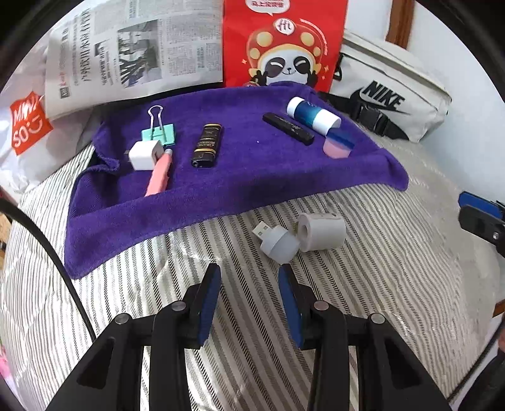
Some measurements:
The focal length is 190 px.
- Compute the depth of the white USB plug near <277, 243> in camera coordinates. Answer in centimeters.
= 12.8
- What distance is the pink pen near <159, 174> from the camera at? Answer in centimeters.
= 16.4
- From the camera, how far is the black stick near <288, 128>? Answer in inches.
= 8.9
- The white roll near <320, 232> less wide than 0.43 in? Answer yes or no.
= no
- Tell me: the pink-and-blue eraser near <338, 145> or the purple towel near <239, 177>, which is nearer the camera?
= purple towel
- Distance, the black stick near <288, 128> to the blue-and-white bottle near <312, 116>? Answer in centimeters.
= 4.1
